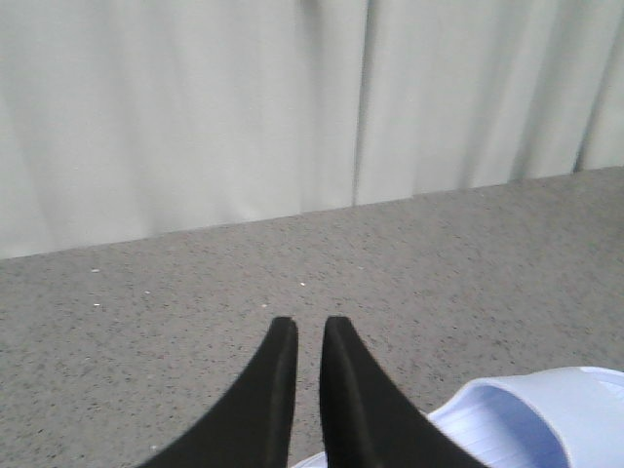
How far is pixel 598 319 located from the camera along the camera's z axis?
1.669ft

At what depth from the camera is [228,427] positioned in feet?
0.226

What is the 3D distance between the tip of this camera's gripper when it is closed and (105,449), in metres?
0.309

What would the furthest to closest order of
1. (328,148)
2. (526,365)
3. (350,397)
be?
1. (328,148)
2. (526,365)
3. (350,397)

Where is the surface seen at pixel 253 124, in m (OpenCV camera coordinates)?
(-0.063, -0.097, 0.516)

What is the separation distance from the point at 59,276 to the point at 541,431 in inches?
17.46

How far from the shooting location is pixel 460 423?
0.347 meters

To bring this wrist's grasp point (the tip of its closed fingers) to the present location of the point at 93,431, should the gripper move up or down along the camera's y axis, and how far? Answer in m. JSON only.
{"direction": "down", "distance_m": 0.128}

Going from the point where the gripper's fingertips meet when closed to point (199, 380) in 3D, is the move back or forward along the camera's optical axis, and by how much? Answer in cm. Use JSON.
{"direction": "forward", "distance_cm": 28.7}

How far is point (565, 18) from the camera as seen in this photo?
59.7 centimetres

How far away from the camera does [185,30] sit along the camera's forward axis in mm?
439

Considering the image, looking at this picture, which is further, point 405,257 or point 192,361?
point 405,257

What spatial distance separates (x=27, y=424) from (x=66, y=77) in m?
0.283

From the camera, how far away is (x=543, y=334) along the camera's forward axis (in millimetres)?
484

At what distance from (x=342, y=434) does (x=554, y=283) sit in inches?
21.38

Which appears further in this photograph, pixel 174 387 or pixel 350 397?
pixel 174 387

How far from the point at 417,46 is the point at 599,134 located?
0.391 meters

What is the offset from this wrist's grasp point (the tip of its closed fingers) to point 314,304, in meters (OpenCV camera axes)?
(0.002, 0.058, 0.369)

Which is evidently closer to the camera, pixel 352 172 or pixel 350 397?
pixel 350 397

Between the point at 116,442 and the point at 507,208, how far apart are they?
54.5cm

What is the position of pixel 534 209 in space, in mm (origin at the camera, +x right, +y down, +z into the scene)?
(307, -8, 670)

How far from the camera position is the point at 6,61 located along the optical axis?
0.396 metres

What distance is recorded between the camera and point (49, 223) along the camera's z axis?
495mm

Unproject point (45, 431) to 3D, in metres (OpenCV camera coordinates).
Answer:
(-0.197, 0.160, 0.357)

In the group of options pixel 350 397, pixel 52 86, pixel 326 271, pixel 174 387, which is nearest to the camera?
pixel 350 397

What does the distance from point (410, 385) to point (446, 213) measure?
28.5 centimetres

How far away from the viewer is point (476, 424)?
0.348 meters
